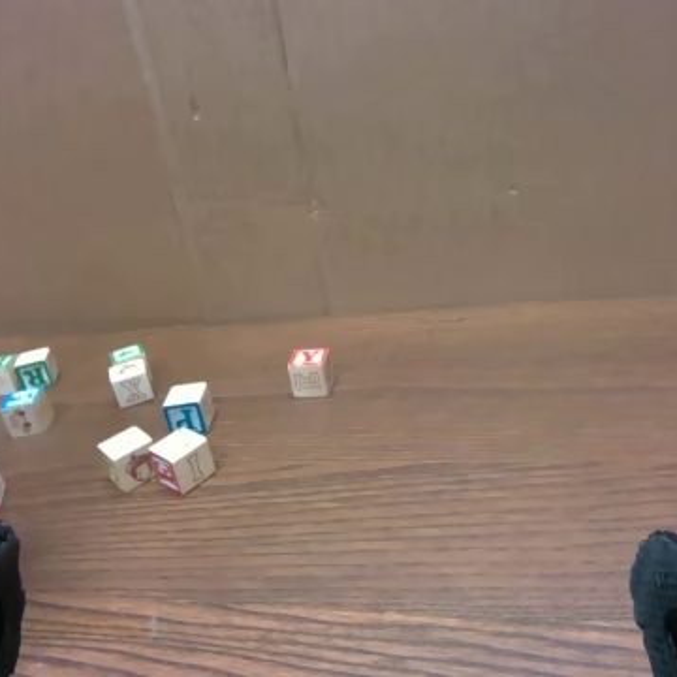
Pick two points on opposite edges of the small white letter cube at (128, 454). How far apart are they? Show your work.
Actual size ≈ 3.9 cm
Endpoints: (118, 433), (143, 482)
Size in the image = √((143 - 118)² + (482 - 433)²) = 55 px
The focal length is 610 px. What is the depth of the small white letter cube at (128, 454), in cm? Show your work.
Depth = focal length × actual size / size in the image = 610 × 3.9 / 55 = 43.3 cm
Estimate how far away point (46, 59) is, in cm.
60.4
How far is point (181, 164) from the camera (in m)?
0.622
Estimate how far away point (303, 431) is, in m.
0.466
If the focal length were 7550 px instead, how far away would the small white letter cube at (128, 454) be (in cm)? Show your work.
Depth = focal length × actual size / size in the image = 7550 × 3.9 / 55 = 535.4 cm
